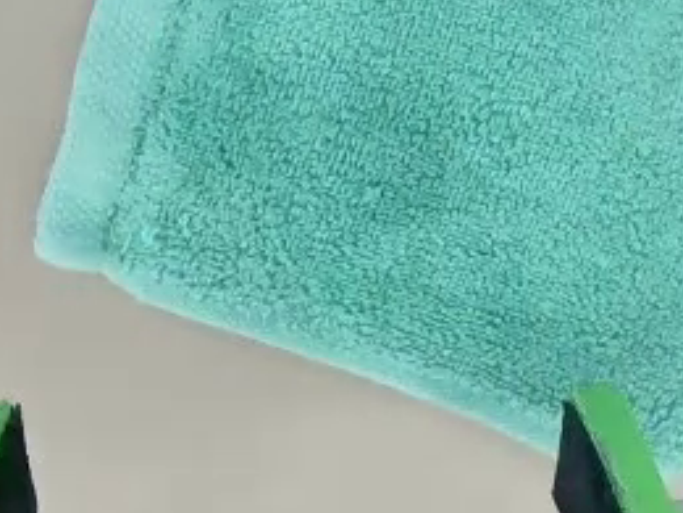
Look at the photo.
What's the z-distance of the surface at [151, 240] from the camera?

Approximately 9.3 inches.

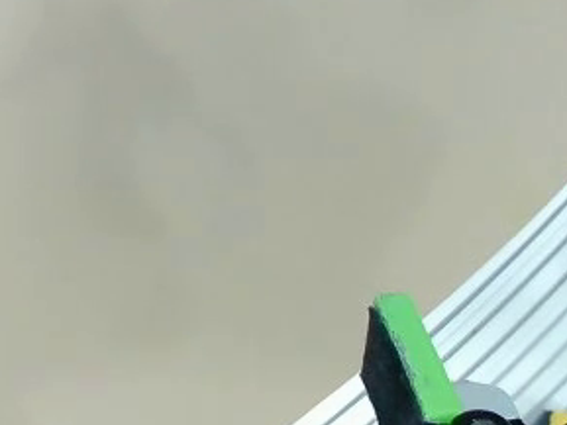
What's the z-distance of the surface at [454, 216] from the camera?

Approximately 23.8 inches.

